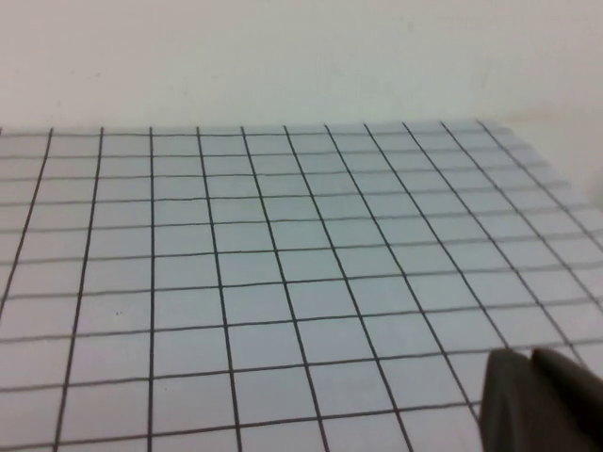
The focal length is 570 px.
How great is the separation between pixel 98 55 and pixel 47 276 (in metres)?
0.247

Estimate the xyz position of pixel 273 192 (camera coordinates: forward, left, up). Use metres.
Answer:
(0.536, 0.024, 0.043)

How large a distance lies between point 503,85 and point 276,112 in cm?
26.2

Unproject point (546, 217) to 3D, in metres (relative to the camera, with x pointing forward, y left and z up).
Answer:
(0.550, -0.236, 0.020)

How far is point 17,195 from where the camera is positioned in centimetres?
49.4

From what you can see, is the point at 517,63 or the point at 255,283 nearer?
the point at 255,283

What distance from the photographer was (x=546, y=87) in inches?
26.38

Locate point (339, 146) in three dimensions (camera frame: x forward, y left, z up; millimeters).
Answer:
(623, -44, 100)

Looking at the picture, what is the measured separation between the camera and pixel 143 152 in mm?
573

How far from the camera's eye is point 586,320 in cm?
43.5

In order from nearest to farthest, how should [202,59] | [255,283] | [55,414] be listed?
[55,414] < [255,283] < [202,59]

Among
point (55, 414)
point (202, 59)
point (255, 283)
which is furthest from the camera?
point (202, 59)

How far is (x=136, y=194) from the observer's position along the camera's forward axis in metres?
0.513

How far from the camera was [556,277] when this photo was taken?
474 mm

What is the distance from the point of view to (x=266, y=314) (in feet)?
1.340

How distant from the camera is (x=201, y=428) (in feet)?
1.080

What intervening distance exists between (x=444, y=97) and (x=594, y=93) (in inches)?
7.49

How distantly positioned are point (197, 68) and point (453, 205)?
290 millimetres

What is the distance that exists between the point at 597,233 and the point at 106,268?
0.435 metres

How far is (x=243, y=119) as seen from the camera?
24.65 inches

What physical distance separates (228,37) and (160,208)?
19.4cm

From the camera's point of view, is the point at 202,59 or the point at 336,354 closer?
the point at 336,354
